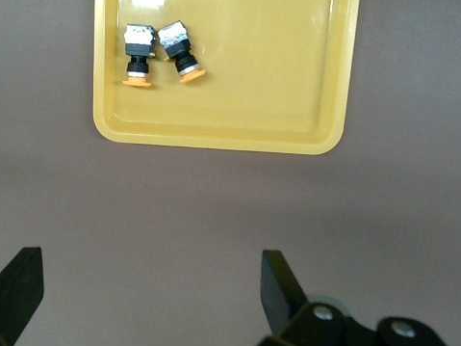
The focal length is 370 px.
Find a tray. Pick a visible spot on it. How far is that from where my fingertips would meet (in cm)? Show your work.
Where the fingertips would meet: pixel (156, 257), depth ≈ 16.4 cm
Tray: pixel (255, 102), depth ≈ 51.9 cm
Forward = object depth - fingertip depth = 51.9 - 16.4 = 35.5 cm
Right of the fingertips ≈ 11.5 cm
Down from the fingertips ≈ -8.7 cm
Straight-line distance = √(forward² + right² + down²) = √(35.5² + 11.5² + (-8.7)²) = 38.3 cm
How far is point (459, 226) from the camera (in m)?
0.53
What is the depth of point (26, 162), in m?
0.55
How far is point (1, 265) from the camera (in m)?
0.58
